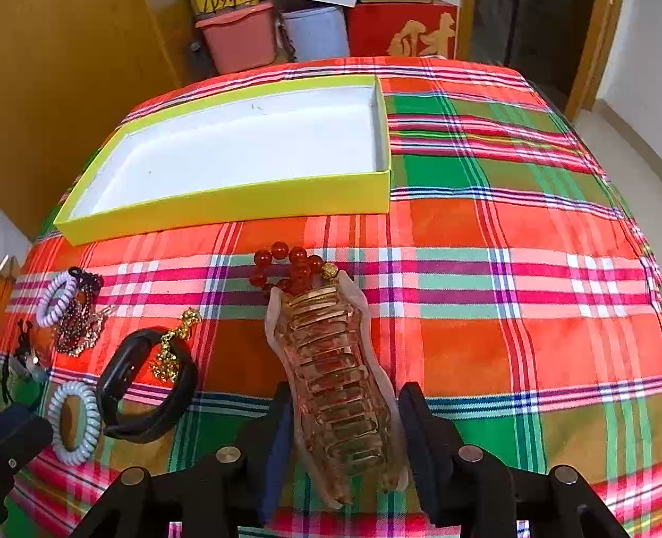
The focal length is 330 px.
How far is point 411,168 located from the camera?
0.223m

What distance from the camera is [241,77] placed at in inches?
14.67

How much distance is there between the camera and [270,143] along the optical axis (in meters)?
0.259

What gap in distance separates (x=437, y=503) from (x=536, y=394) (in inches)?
4.00

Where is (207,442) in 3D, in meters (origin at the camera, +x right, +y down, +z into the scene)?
(-0.061, 0.081, 0.132)

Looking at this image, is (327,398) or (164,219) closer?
(327,398)

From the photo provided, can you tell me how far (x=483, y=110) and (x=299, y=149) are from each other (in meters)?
0.183

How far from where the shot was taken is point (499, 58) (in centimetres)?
133.3

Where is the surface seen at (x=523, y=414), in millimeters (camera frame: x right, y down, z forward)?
(90, 66, 122)

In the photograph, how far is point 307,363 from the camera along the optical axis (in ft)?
0.377

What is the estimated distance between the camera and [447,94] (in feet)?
0.953

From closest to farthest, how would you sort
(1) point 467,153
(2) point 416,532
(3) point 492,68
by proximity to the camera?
(2) point 416,532
(1) point 467,153
(3) point 492,68

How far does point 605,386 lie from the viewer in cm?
12.0

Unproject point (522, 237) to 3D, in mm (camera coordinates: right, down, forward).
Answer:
(118, -23, 179)

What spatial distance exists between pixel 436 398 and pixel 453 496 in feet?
0.253

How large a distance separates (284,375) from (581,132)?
1828 mm

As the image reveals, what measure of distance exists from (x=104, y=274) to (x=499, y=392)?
0.268m

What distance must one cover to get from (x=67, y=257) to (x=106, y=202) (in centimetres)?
6.4

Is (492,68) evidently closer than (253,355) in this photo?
No

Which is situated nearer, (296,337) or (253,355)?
(296,337)

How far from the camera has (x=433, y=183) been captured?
0.694 ft

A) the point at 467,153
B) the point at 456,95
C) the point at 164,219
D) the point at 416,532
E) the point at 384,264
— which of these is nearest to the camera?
the point at 416,532

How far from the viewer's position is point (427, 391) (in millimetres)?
136
